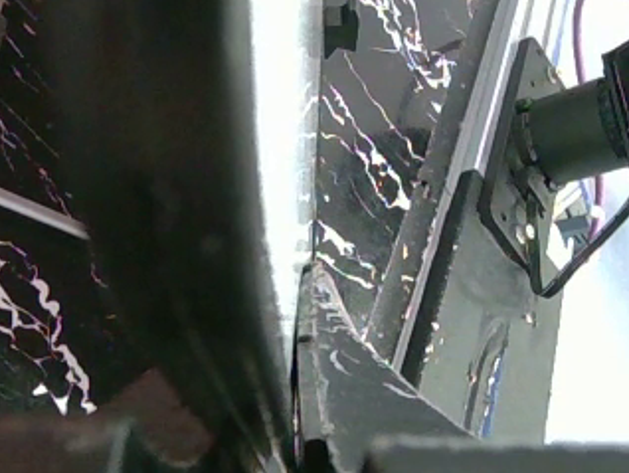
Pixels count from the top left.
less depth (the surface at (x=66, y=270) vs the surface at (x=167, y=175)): the surface at (x=167, y=175)
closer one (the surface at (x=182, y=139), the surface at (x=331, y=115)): the surface at (x=182, y=139)
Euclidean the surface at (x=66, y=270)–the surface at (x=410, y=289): 21.7 cm
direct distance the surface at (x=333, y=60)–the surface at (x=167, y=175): 37.0 cm
